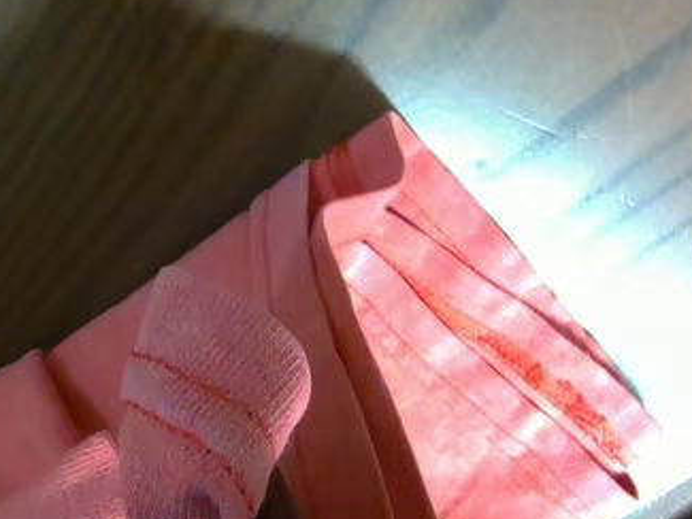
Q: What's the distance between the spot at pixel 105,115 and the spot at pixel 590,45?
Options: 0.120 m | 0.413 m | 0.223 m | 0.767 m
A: 0.120 m
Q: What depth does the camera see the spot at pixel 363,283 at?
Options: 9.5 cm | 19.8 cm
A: 19.8 cm
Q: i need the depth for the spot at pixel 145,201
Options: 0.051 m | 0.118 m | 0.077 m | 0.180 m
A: 0.180 m
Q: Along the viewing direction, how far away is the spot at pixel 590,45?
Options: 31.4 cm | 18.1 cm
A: 18.1 cm
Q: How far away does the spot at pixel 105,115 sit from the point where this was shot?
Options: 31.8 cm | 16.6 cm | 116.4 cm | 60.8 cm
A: 16.6 cm
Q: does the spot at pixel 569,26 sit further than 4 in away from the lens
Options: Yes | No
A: Yes
